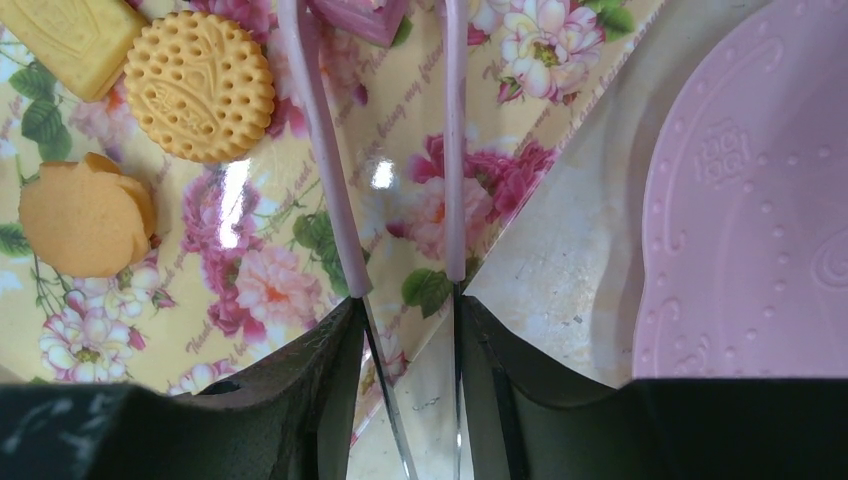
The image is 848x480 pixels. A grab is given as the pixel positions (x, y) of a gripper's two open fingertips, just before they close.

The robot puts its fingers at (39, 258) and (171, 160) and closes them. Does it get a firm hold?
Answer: Yes

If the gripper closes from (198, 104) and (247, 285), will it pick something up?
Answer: No

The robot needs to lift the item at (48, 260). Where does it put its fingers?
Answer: [[83, 123], [129, 300]]

